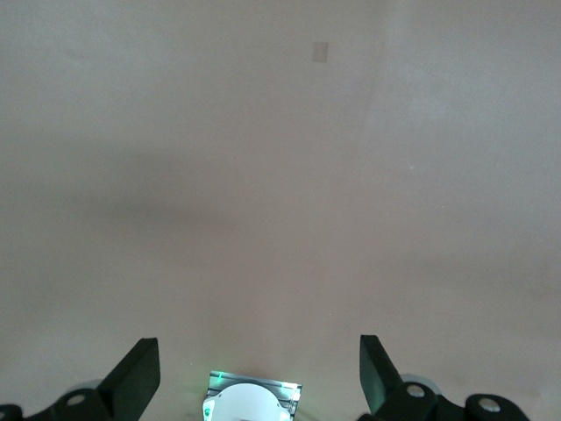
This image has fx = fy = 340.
I'd like the distance from the camera to the spot at pixel (91, 44). Use centimetres.
Answer:
about 53.4 cm
I'd like the distance from the camera to the spot at pixel (72, 339). Use centimetres.
Answer:
about 69.6 cm
Next, the distance between the spot at pixel (230, 281) and the spot at pixel (267, 344). Use centimetres.
Answer:
about 16.0 cm
For this image, determine the depth of the spot at pixel (304, 252). Use centimetres.
Answer:
about 63.8 cm
What's the depth to the spot at pixel (99, 305), in centimetres?
Answer:
about 67.2 cm
distance from camera to the spot at pixel (10, 285), in centimetres?
Answer:
about 65.8 cm
Has the spot at pixel (267, 344) got more than 40 cm of space between it and the camera?
Answer:
yes
If I drew a straight line from the spot at pixel (91, 44) to the spot at pixel (99, 305), how long would it be, in centimetres?
Answer:
about 47.6 cm
